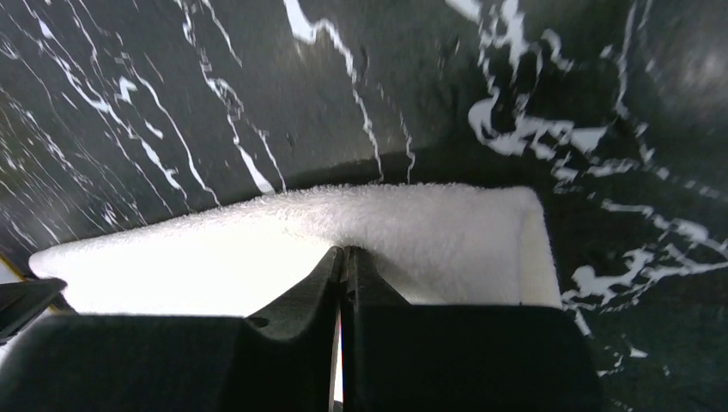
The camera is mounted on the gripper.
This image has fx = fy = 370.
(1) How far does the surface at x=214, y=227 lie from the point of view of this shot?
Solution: about 18.9 cm
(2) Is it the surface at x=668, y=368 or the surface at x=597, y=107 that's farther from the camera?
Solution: the surface at x=668, y=368
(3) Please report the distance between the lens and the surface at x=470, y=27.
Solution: about 8.5 cm
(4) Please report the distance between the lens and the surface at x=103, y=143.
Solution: about 21.1 cm
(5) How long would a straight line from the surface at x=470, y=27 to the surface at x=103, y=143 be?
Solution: about 21.4 cm
